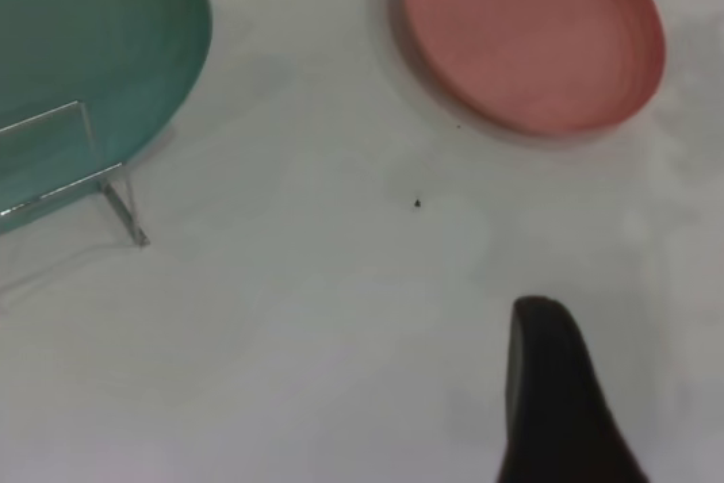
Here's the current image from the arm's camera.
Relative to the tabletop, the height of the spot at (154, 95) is 5.2 centimeters.
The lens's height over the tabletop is 43.0 centimeters.
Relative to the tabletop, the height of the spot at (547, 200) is 0.0 centimeters.
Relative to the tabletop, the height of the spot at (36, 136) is 4.0 centimeters.
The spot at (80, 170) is 1.6 centimeters above the tabletop.
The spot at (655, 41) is 1.7 centimeters above the tabletop.
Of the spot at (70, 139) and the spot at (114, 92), the spot at (70, 139) is lower.
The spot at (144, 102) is 4.8 centimeters above the tabletop.
